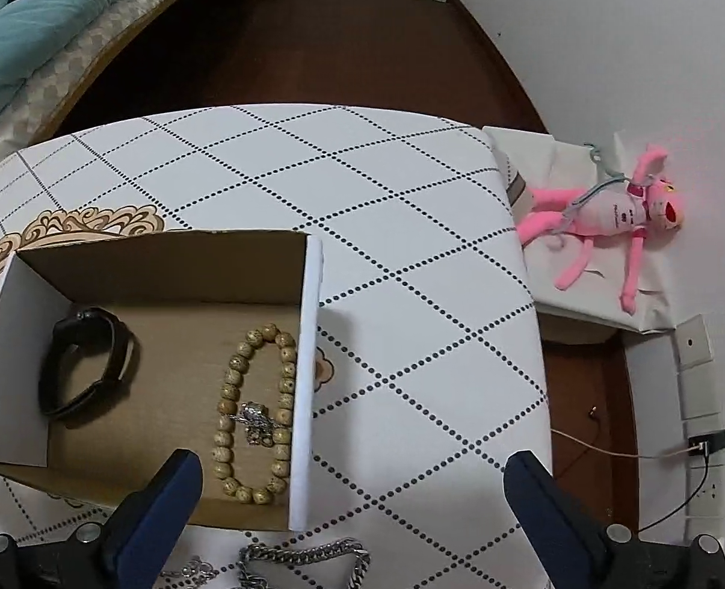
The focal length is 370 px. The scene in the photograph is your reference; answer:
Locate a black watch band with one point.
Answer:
(85, 361)

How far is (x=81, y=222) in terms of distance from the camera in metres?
0.233

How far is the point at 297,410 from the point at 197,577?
0.131m

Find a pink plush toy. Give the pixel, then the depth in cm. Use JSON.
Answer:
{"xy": [614, 216], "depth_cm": 55.8}

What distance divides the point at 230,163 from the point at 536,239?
51.6 cm

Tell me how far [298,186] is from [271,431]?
171 millimetres

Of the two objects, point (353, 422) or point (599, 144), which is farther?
point (599, 144)

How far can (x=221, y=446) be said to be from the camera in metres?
0.173

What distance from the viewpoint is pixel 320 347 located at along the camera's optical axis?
0.692ft

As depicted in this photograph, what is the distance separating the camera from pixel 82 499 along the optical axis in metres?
0.099

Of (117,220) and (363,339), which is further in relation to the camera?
(117,220)

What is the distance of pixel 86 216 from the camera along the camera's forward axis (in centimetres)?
23.6

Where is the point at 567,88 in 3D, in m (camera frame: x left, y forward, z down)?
(-0.571, 0.815, -0.606)

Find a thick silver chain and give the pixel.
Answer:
(316, 574)

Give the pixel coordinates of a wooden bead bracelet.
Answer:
[256,415]

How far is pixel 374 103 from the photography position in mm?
1028

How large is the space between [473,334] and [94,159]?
0.355 metres

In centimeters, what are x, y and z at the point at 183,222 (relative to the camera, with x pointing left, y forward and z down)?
(12.5, 24.0, -5.5)

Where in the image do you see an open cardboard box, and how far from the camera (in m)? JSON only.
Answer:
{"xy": [175, 265], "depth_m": 0.174}

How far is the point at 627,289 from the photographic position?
54.9cm

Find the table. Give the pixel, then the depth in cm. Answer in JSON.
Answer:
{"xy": [416, 361], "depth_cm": 21.3}

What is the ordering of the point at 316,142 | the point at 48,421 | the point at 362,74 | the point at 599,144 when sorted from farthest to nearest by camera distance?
1. the point at 362,74
2. the point at 599,144
3. the point at 316,142
4. the point at 48,421

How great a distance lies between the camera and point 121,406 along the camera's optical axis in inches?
7.05
